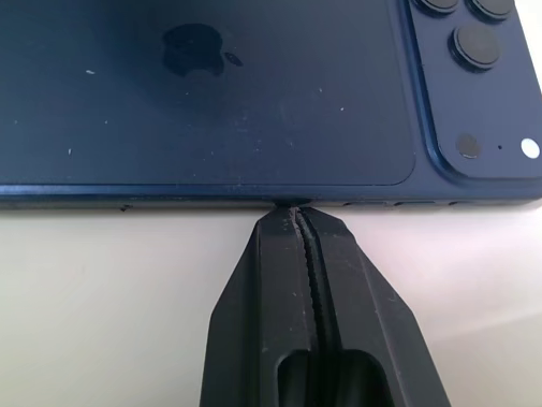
[request] I need the actual distance from pixel x=327, y=244 to pixel x=160, y=45, not the on-screen one.
[reply] 5.9 cm.
[request] Which is closer: pixel x=160, y=45, pixel x=292, y=280?
[reply] Pixel x=292, y=280.
[request] Depth of pixel x=327, y=244 from the viewer?
[reply] 7.3 cm.
